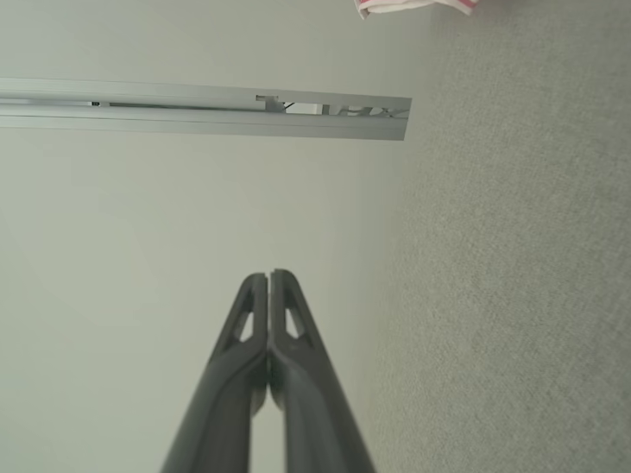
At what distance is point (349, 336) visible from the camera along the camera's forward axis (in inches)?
33.82

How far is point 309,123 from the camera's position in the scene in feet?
2.21

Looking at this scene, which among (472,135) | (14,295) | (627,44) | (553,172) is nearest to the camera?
(627,44)

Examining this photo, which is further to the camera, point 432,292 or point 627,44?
point 432,292

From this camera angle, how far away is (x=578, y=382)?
18.2 cm

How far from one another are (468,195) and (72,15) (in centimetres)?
61.0

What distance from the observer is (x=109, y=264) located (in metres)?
0.74

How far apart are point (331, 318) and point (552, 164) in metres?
0.67

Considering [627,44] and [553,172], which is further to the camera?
[553,172]

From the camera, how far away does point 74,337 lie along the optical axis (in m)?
0.80

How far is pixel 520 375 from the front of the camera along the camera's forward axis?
0.22 metres

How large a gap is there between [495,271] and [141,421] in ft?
2.95

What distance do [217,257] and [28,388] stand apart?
519 millimetres

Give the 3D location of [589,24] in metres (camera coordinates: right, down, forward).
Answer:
(0.111, -0.086, 0.179)

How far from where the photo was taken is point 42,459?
0.93m

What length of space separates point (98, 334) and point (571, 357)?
827 millimetres

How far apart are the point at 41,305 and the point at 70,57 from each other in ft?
1.53

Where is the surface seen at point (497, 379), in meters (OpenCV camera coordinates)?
(0.097, 0.076, 0.245)

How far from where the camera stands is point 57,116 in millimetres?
621

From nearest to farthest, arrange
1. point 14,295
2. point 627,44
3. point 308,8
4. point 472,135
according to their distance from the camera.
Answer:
point 627,44
point 472,135
point 308,8
point 14,295

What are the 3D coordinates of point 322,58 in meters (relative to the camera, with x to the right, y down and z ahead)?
(0.011, -0.271, 0.639)

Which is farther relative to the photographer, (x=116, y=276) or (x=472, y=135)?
(x=116, y=276)

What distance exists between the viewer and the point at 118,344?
2.689 ft
